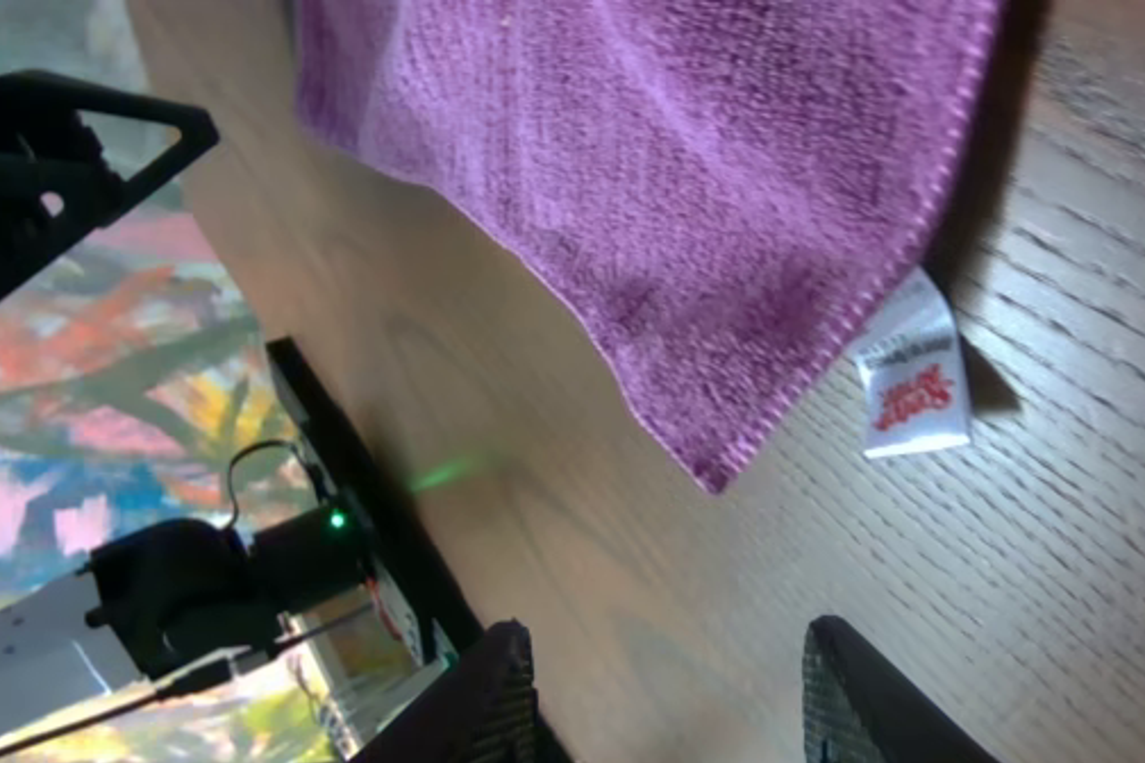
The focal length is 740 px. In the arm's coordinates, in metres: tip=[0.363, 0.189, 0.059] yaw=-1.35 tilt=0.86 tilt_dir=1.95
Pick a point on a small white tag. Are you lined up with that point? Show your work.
Small white tag: pixel (905, 350)
Where the gripper would land if it went straight down: (955, 461)
Gap right in the image ≈ -0.013 m
Gap up in the image ≈ 0.018 m
Image right, in the arm's axes = (cos(yaw), sin(yaw)) = (cos(-1.35), sin(-1.35)) = (0.219, -0.976)
Image up, in the arm's axes = (-sin(yaw), cos(yaw)) = (0.976, 0.219)
Move = gap right × image right + gap up × image up = -0.013 × (0.219, -0.976) + 0.018 × (0.976, 0.219) = (0.015, 0.017) m
New position = tip + move = (0.363, 0.189) + (0.015, 0.017) = (0.378, 0.206) m
Length of the move = √(0.015² + 0.017²) = 0.023 m
Lined up (within 0.02 m)? 0.023 ≥ 0.02, so no
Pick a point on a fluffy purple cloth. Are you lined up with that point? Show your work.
Fluffy purple cloth: pixel (698, 148)
Where the gripper would land if it went straight down: (955, 461)
Gap right in the image ≈ -0.067 m
Gap up in the image ≈ 0.045 m
Image right, in the arm's axes = (cos(yaw), sin(yaw)) = (cos(-1.35), sin(-1.35)) = (0.219, -0.976)
Image up, in the arm's axes = (-sin(yaw), cos(yaw)) = (0.976, 0.219)
Move = gap right × image right + gap up × image up = -0.067 × (0.219, -0.976) + 0.045 × (0.976, 0.219) = (0.029, 0.075) m
New position = tip + move = (0.363, 0.189) + (0.029, 0.075) = (0.392, 0.264) m
Length of the move = √(0.029² + 0.075²) = 0.080 m
Lined up (within 0.02 m)? 0.080 ≥ 0.02, so no
